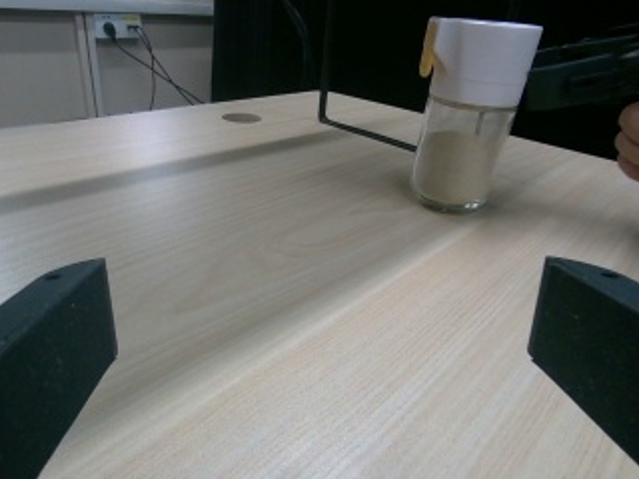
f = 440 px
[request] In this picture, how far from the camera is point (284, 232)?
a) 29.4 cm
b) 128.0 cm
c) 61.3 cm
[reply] a
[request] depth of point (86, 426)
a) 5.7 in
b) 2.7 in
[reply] a
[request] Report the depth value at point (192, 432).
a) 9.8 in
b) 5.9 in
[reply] b
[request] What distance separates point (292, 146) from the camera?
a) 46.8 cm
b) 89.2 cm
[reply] a
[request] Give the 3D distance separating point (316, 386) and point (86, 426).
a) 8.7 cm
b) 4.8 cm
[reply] a
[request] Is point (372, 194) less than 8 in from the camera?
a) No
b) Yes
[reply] a
